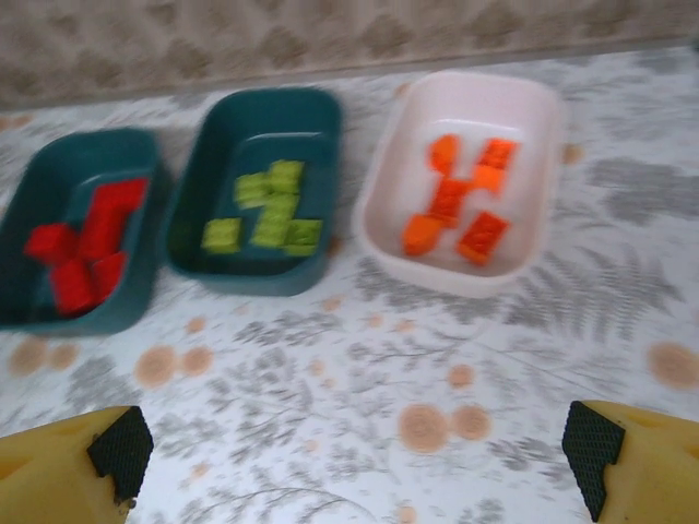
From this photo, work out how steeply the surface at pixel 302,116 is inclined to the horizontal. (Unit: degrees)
approx. 80 degrees
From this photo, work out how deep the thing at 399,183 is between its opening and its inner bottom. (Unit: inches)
approx. 2.4 inches
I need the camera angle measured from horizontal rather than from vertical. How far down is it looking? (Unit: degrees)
approx. 60 degrees
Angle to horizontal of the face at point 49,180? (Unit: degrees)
approx. 84 degrees
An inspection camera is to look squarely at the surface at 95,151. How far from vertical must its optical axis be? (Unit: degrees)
approx. 79 degrees
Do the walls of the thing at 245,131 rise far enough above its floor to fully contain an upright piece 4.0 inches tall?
no
